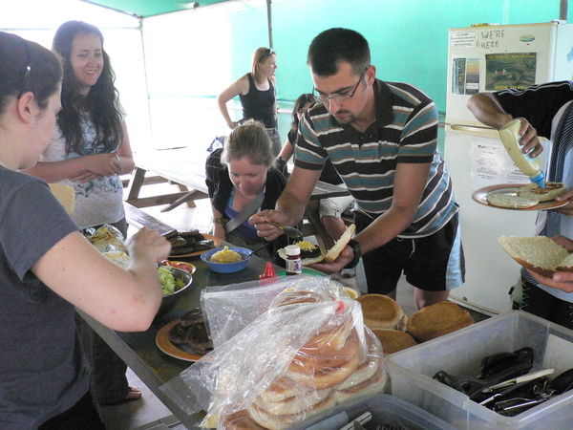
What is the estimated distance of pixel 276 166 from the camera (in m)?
3.07

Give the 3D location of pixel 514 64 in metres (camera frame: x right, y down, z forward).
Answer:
(1.45, -0.96, 3.31)

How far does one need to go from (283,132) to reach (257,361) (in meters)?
6.46

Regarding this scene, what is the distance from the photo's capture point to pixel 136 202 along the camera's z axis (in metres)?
5.55

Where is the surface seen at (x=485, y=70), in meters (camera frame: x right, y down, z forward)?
(1.33, -0.97, 3.47)

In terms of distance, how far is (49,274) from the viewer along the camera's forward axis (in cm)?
103

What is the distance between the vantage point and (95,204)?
8.76 feet

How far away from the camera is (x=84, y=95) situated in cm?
266

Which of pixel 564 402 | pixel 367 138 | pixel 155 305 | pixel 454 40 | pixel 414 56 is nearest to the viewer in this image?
pixel 564 402

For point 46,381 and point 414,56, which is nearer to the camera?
point 46,381

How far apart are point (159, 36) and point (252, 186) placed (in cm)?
847

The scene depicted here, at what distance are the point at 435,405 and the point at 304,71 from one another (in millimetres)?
5887

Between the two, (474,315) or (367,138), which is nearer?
(367,138)

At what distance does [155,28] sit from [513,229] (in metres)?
8.82

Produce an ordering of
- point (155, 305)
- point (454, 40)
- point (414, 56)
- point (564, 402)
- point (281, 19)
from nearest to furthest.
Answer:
point (564, 402) → point (155, 305) → point (454, 40) → point (414, 56) → point (281, 19)

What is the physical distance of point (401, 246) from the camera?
8.14ft

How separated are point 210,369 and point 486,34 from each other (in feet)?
10.3

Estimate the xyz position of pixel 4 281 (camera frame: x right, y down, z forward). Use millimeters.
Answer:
(-611, 144, 1123)

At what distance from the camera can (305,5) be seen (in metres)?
6.21

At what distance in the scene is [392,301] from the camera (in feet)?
5.29

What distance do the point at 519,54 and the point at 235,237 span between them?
2115mm

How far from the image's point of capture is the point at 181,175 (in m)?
5.30

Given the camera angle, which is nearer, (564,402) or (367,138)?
(564,402)
